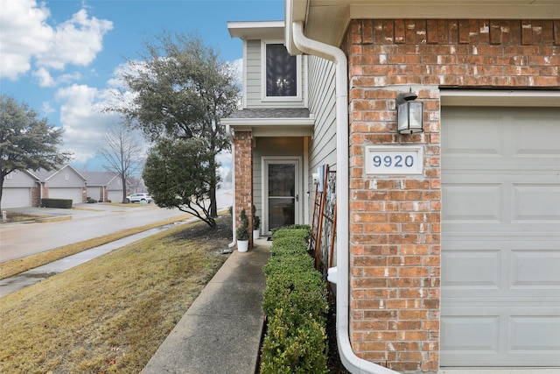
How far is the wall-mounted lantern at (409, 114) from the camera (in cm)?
184.2
